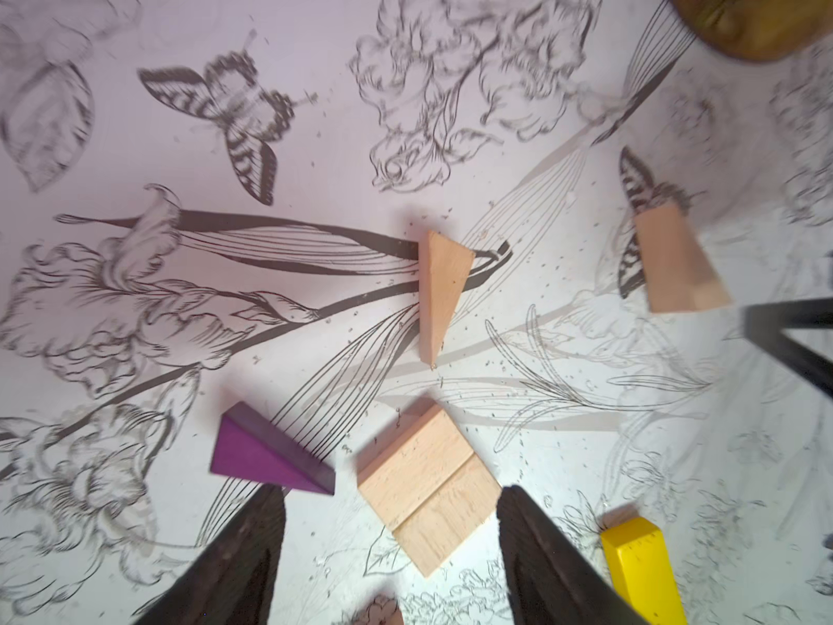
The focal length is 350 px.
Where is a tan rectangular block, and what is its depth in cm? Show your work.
Pixel: (461, 504)
Opposite edges: (408, 556), (492, 476)
Size in the image = sqrt((492 - 408)**2 + (556 - 476)**2) = 116 px
Actual size ~ 5.8 cm
Distance from the camera = focal length * actual size / size in the image = 350 * 5.8 / 116 = 17.5 cm
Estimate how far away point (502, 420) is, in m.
0.21
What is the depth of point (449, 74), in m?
0.22
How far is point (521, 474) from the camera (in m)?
0.21
